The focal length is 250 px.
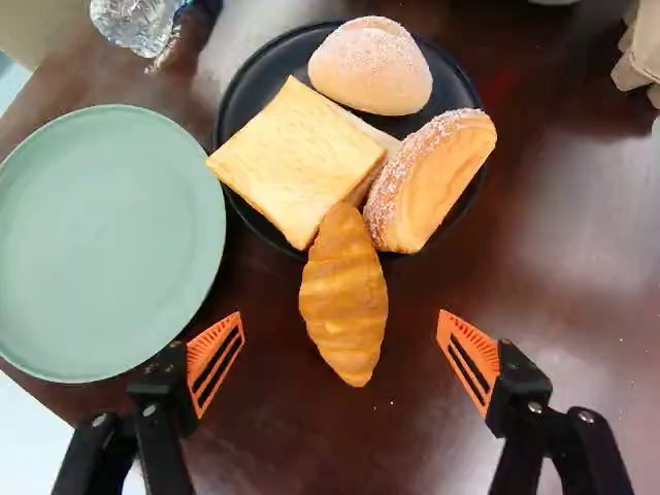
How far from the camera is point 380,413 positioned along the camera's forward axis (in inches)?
8.36

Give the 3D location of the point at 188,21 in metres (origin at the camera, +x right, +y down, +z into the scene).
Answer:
(-0.172, -0.270, 0.275)

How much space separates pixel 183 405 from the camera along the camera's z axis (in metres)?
0.112

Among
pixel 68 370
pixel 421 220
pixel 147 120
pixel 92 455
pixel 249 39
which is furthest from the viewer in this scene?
pixel 249 39

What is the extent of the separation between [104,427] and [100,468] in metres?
0.015

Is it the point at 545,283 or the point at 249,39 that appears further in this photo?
the point at 249,39

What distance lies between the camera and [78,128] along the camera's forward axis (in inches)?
9.49

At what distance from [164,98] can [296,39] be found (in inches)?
6.01

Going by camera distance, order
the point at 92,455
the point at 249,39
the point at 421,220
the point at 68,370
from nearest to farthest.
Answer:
the point at 92,455 → the point at 421,220 → the point at 68,370 → the point at 249,39

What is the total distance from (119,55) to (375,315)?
1.294ft

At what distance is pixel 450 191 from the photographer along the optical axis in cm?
18.8

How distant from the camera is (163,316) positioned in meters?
0.218

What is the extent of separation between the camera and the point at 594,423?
0.093 m

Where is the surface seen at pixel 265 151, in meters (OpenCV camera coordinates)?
(-0.062, -0.089, 0.207)

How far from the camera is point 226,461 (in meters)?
0.208

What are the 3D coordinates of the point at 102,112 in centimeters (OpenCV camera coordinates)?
(-23.6, -14.4, 24.1)

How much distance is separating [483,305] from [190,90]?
368 mm

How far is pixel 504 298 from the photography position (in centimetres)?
22.5

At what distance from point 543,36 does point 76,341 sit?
0.568 metres

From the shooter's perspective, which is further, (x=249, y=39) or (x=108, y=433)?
(x=249, y=39)

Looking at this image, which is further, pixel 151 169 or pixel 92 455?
pixel 151 169

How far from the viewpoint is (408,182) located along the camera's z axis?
0.587 feet

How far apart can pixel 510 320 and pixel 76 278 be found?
40.3 centimetres
